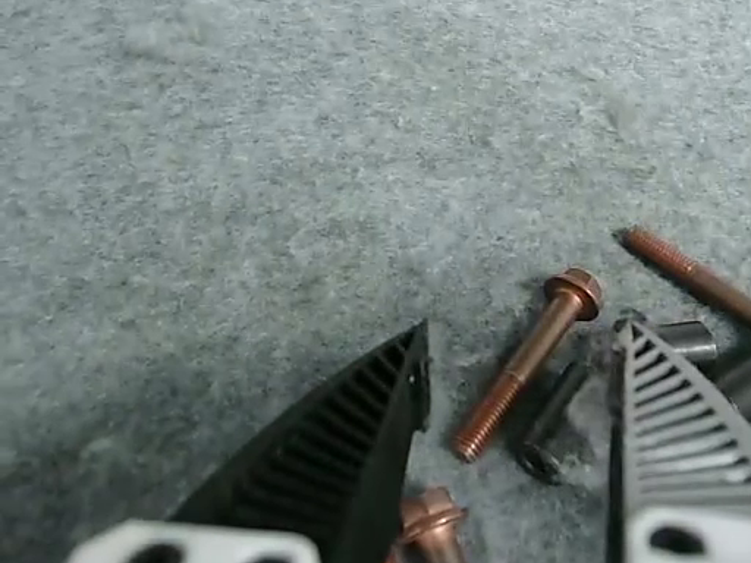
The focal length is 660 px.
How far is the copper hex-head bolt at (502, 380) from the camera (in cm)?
21.5
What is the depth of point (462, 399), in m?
0.201
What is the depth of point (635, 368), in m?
0.107
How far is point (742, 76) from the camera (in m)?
0.339
